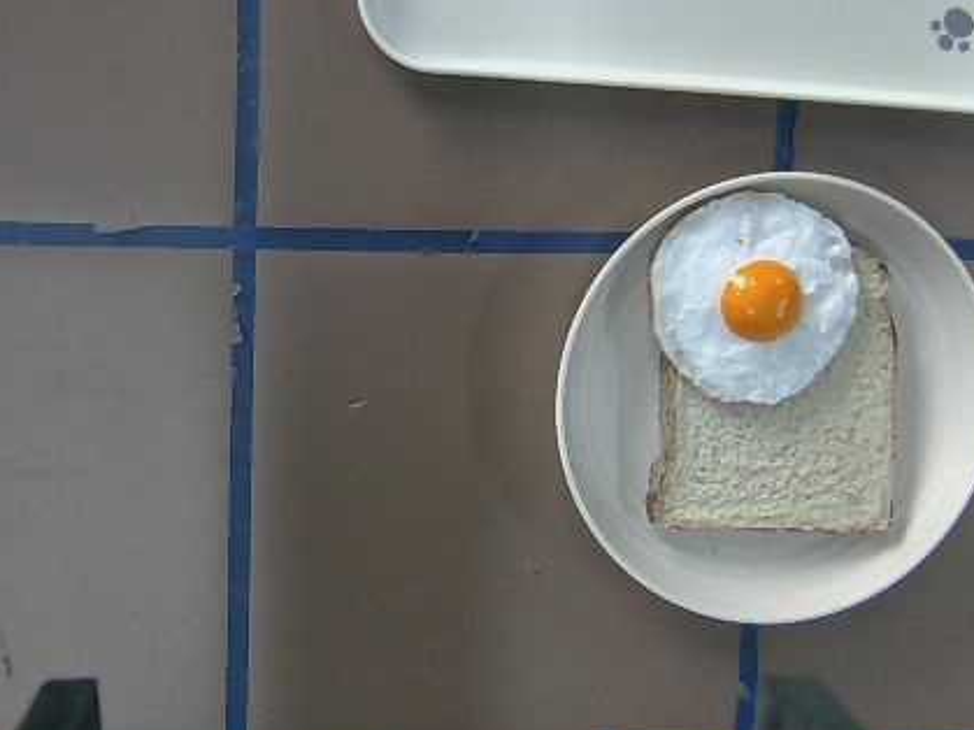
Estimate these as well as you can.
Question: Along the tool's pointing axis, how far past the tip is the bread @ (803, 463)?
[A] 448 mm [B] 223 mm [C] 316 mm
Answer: C

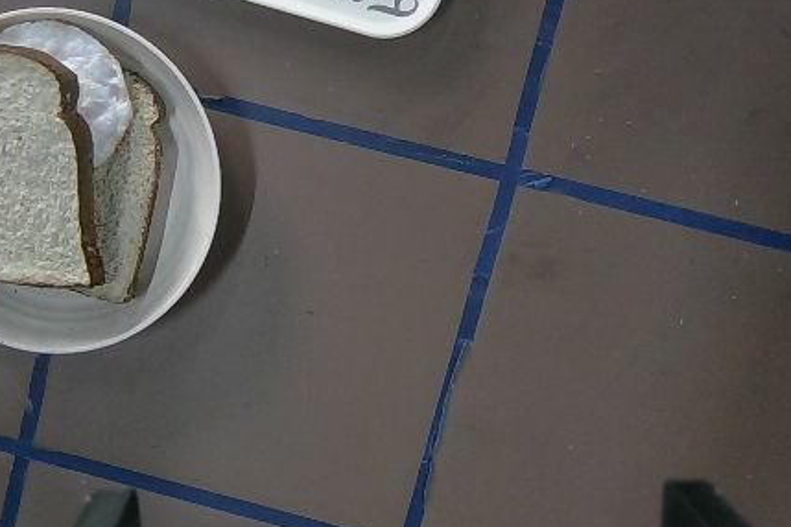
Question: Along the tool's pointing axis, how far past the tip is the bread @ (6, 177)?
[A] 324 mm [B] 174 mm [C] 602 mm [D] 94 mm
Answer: A

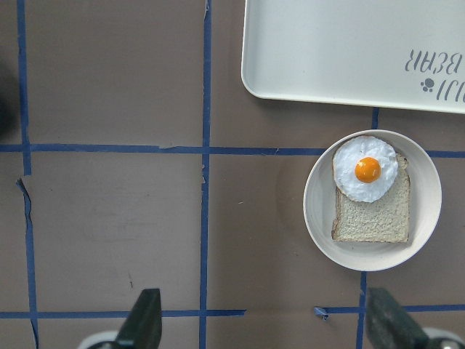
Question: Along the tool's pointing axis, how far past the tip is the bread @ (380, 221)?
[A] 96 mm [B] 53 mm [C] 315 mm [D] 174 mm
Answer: C

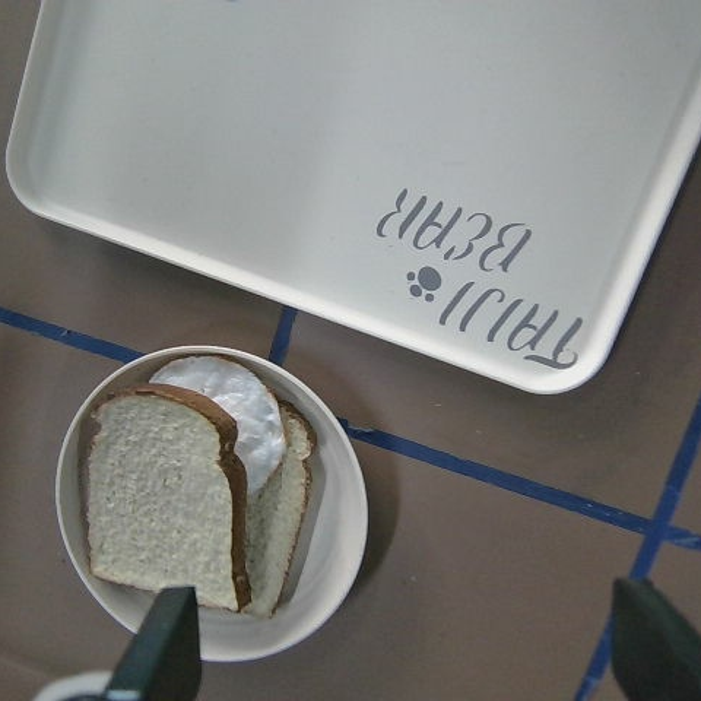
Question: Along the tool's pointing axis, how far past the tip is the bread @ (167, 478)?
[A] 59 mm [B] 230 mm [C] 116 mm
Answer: B

